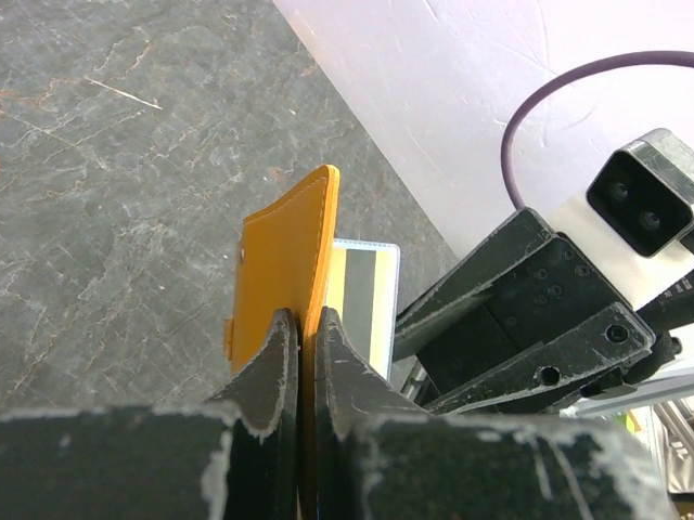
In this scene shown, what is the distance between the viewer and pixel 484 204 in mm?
731

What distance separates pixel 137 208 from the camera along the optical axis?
361 millimetres

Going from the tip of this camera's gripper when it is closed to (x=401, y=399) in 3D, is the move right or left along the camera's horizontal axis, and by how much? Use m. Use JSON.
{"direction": "right", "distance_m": 0.021}

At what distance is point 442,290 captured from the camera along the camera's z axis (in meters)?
0.225

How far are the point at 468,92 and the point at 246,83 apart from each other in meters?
0.320

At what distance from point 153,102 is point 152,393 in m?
0.272

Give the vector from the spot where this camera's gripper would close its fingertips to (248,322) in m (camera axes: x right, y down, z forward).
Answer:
(-0.021, 0.002, 0.007)

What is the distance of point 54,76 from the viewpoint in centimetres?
36.0

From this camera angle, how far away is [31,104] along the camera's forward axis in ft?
1.095

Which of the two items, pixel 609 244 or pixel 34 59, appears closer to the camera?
pixel 609 244

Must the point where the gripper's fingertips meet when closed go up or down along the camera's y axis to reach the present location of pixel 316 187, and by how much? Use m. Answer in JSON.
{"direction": "up", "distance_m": 0.039}

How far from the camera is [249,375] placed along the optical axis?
0.301ft

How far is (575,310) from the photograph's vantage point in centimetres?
22.3

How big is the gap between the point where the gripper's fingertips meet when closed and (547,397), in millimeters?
129

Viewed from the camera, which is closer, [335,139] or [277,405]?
[277,405]

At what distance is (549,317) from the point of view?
0.228 metres

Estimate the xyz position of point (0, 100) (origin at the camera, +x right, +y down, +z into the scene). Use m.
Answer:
(-0.249, -0.115, 0.318)

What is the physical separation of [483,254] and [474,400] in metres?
0.069

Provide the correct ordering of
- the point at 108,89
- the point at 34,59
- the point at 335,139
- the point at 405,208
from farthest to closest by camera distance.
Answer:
the point at 405,208 → the point at 335,139 → the point at 108,89 → the point at 34,59

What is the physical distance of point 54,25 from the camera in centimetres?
38.2

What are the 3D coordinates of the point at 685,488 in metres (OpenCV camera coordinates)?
(0.905, 0.612, 1.307)

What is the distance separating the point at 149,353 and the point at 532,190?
1.904 feet

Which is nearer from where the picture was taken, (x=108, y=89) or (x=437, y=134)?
(x=108, y=89)

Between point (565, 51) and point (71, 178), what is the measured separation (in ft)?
1.946

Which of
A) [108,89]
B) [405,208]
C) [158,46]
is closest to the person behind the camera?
[108,89]

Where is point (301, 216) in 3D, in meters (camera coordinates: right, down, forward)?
(-0.013, -0.013, 0.135)

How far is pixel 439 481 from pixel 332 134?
63.5 centimetres
